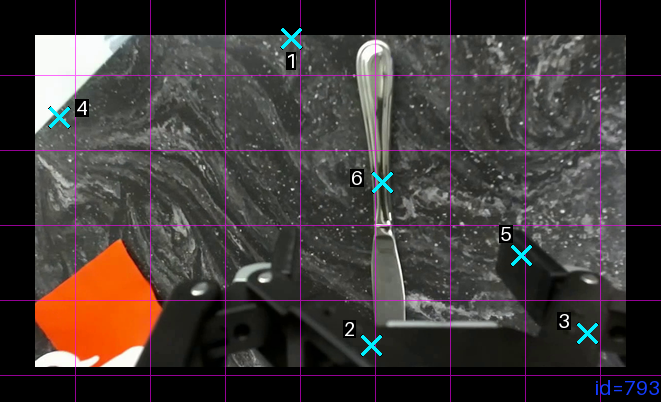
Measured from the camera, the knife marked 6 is 22 centimeters away.
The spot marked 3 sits 8 centimeters from the camera.
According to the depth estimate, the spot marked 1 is 23 centimeters from the camera.
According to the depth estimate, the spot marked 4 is 29 centimeters from the camera.
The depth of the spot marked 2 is 8 centimeters.
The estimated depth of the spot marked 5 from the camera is 14 centimeters.
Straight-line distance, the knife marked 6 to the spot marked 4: 26 centimeters.
